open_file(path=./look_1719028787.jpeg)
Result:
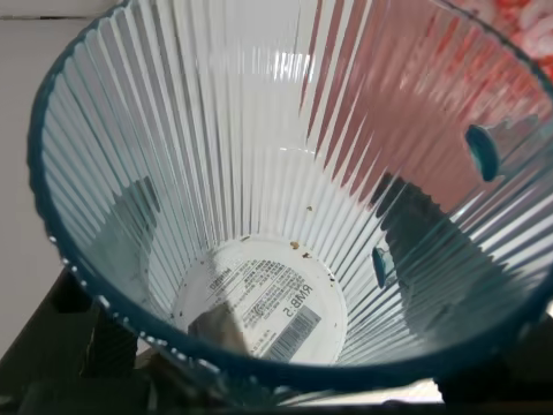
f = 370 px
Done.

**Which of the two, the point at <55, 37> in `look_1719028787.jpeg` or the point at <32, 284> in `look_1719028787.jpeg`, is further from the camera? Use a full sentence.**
Between the point at <55, 37> in `look_1719028787.jpeg` and the point at <32, 284> in `look_1719028787.jpeg`, the one lying at greater depth is the point at <55, 37> in `look_1719028787.jpeg`.

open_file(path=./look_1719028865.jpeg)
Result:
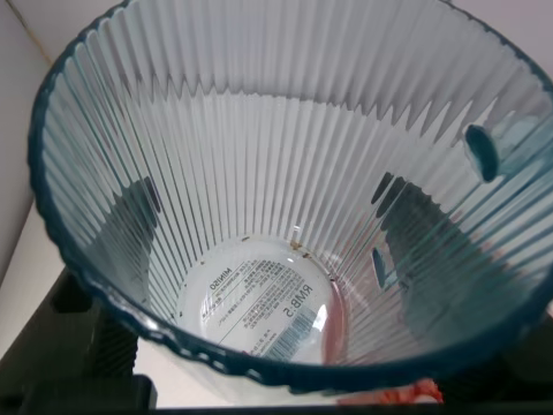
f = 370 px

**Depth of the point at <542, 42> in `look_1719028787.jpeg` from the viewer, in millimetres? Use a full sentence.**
The estimated depth of the point at <542, 42> in `look_1719028787.jpeg` from the camera is 183 mm.

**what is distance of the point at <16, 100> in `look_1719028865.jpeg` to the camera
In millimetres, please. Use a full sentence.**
Relative to the camera, the point at <16, 100> in `look_1719028865.jpeg` sits at a depth of 344 mm.

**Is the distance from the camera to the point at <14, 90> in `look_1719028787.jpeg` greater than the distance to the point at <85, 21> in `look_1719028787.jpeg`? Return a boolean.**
false

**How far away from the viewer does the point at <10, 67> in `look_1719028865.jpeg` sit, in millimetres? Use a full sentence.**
The point at <10, 67> in `look_1719028865.jpeg` appears at a camera distance of 337 mm.

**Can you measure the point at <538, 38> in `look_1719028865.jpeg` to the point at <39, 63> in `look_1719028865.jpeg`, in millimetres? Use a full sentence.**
The point at <538, 38> in `look_1719028865.jpeg` and the point at <39, 63> in `look_1719028865.jpeg` are 487 mm apart.

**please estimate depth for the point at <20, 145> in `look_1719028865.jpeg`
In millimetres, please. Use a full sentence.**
The range from the camera to the point at <20, 145> in `look_1719028865.jpeg` is 351 mm.

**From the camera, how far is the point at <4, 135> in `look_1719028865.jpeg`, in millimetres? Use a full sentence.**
The distance from the camera to the point at <4, 135> in `look_1719028865.jpeg` is 328 mm.

